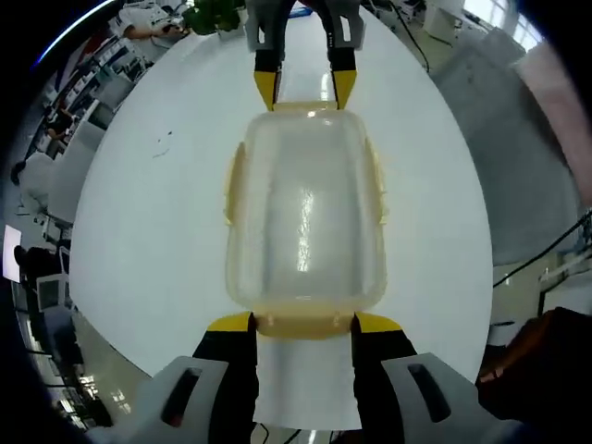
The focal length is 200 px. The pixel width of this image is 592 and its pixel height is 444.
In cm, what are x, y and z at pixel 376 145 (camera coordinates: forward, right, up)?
(25.3, 10.6, 10.9)

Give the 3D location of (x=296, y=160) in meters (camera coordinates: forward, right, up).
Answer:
(0.224, -0.006, 0.072)

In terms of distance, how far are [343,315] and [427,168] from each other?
24.4 cm

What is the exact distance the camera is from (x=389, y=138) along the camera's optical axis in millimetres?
254

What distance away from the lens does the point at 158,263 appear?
251 millimetres

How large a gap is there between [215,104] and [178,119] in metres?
0.099

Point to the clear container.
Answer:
(305,217)

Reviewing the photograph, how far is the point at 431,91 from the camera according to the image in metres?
0.276

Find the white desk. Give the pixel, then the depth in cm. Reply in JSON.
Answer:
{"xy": [148, 213], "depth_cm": 27.9}

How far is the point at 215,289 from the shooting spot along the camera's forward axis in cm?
22.9

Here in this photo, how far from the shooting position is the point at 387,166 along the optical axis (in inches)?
9.57

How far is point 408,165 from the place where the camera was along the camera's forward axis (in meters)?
0.240

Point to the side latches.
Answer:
(233, 185)

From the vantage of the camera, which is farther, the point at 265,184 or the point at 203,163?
the point at 203,163

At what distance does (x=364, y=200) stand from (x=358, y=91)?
0.755 feet

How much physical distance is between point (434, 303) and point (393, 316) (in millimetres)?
59

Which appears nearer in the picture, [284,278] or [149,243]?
[284,278]

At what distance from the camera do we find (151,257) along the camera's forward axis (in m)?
0.255

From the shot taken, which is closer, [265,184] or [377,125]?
[265,184]

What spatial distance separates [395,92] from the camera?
0.279 m
